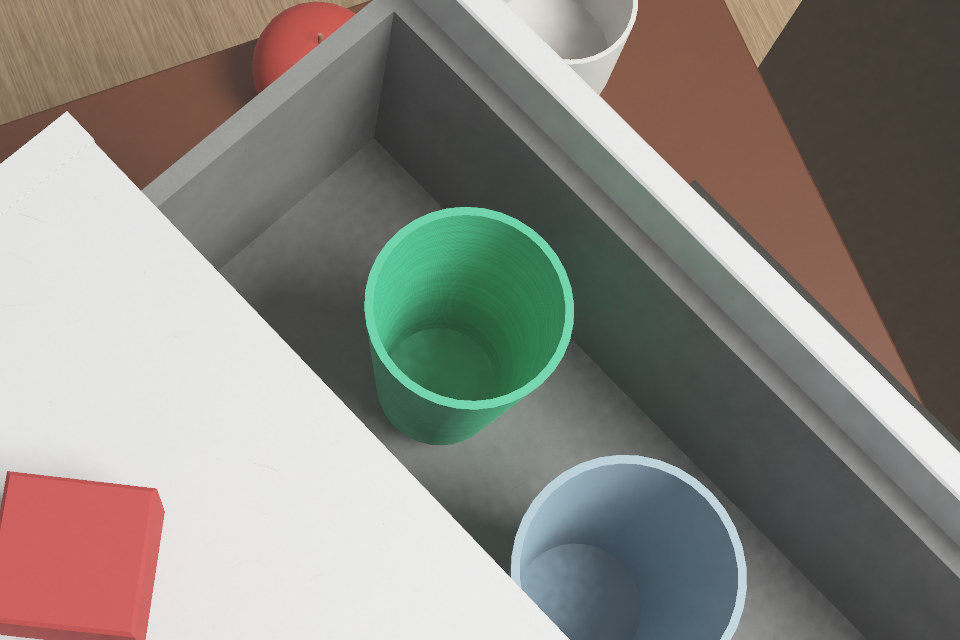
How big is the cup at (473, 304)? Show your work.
True size ≈ 8.1 cm
Endpoints: (375, 380), (549, 246)
Size in pixels = √((549 − 375)² + (380 − 246)²) = 220 px
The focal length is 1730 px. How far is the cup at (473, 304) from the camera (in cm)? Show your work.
Distance from the camera = focal length × true size / size in pixels = 1730 × 8.1 / 220 = 63.7 cm
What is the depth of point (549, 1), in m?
1.136
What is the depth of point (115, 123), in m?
1.082
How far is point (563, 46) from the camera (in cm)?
112.9
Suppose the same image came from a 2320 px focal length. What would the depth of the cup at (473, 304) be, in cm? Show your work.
Distance from the camera = focal length × true size / size in pixels = 2320 × 8.1 / 220 = 85.4 cm
